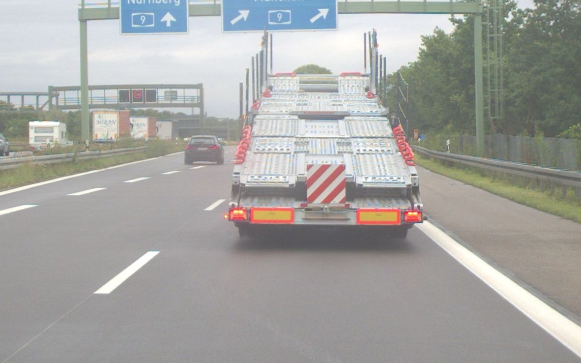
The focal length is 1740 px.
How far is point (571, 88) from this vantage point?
75.4 meters

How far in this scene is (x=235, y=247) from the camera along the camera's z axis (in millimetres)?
23217

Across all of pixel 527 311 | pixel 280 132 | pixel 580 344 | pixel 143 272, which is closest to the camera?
pixel 580 344

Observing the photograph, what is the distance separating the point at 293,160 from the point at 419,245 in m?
2.98

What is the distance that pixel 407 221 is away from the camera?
2178cm

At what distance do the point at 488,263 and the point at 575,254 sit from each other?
91.1 inches

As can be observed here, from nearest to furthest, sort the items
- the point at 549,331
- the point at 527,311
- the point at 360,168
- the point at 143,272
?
the point at 549,331
the point at 527,311
the point at 143,272
the point at 360,168

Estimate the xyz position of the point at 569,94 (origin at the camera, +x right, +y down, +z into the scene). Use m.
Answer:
(12.28, -3.80, 76.64)

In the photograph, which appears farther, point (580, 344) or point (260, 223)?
point (260, 223)

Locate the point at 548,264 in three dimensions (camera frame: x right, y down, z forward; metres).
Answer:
(3.09, 0.99, 20.93)

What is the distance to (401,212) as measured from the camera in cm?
2181

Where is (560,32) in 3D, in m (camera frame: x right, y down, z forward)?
(10.49, -5.76, 67.66)

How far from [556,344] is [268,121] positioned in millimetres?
15694

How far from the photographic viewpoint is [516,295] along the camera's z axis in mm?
16975

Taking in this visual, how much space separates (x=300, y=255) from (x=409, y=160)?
307 centimetres

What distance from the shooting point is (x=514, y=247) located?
78.5 feet

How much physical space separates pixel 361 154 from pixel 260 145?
1.53 metres

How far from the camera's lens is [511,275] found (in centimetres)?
1925

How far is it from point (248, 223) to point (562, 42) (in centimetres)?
4714

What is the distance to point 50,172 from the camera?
5459cm

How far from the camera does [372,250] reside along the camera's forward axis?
2179 cm

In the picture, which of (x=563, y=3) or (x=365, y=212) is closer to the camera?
(x=365, y=212)

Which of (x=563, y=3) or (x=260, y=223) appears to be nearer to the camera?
(x=260, y=223)
